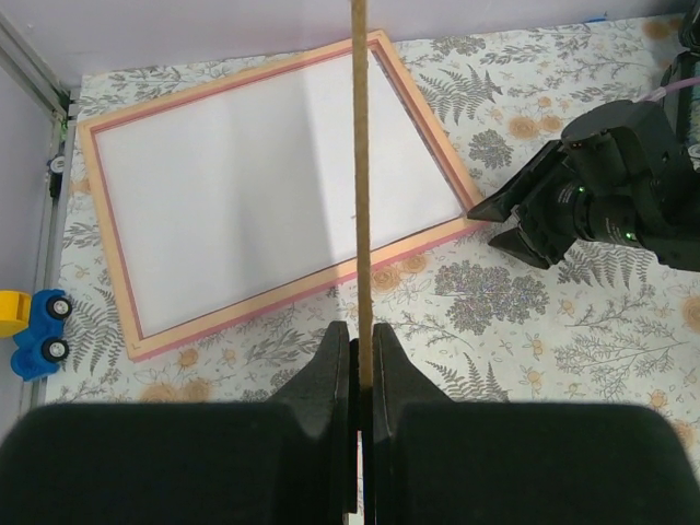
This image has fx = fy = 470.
[INFO] the spot at (416,298) depth (from camera): 53.5 centimeters.
[INFO] the spot at (497,326) depth (from camera): 51.8 centimeters.
[INFO] the spot at (195,223) depth (from camera): 58.5 centimeters.
[INFO] the spot at (564,392) depth (from camera): 48.7 centimeters.
[INFO] the spot at (606,85) depth (from camera): 64.9 centimeters.
[INFO] the spot at (683,427) depth (from camera): 46.8 centimeters.
[INFO] distance from the spot at (497,326) to the spot at (195,223): 37.9 centimeters.
[INFO] est. distance the spot at (683,427) to the spot at (606,85): 46.1 centimeters.
